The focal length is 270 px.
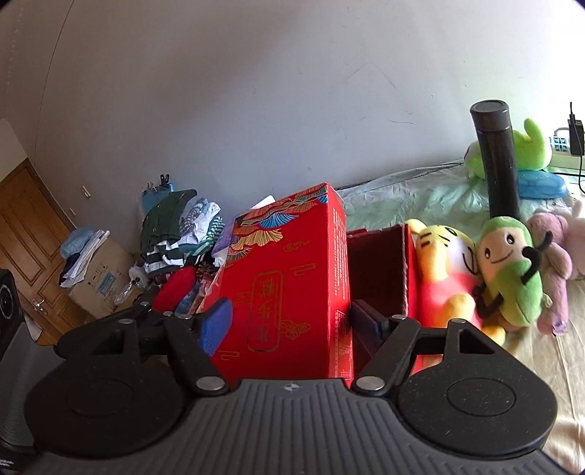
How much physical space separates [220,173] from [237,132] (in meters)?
0.180

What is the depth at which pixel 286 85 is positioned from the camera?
1.962 ft

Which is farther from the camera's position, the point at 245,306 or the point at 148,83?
the point at 148,83

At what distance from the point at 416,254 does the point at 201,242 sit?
639 millimetres

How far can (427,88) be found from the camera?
0.482 metres

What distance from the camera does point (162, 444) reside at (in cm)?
3.5

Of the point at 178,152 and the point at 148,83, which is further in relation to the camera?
the point at 178,152

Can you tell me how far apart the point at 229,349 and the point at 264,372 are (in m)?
0.024

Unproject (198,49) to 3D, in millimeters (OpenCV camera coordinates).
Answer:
(-259, -518, 588)

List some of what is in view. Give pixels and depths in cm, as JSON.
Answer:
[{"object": "red gift box", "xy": [289, 281], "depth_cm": 12.4}, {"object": "open red container", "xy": [380, 263], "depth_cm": 35.3}]

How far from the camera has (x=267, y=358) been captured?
114mm

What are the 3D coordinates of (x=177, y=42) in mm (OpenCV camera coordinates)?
(-332, -561, 584)

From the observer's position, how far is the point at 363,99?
0.559m

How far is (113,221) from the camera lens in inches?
56.86

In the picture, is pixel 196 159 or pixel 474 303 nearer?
pixel 474 303

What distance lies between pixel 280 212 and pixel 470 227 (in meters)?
0.403

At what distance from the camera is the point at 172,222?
742 mm

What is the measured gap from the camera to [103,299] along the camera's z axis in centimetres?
100.9
